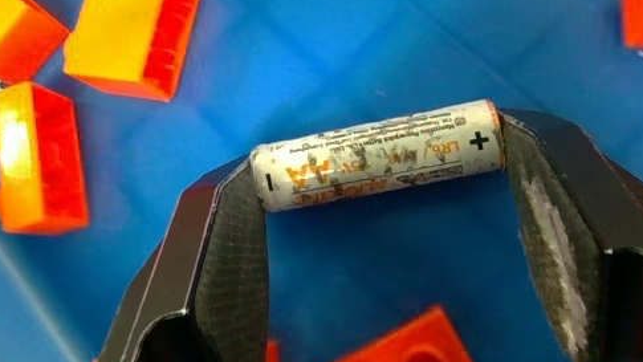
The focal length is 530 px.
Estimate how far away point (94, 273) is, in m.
0.119
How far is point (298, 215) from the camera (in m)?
0.113
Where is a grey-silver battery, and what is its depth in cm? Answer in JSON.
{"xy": [374, 155], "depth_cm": 10.0}
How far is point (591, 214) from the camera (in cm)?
6.5
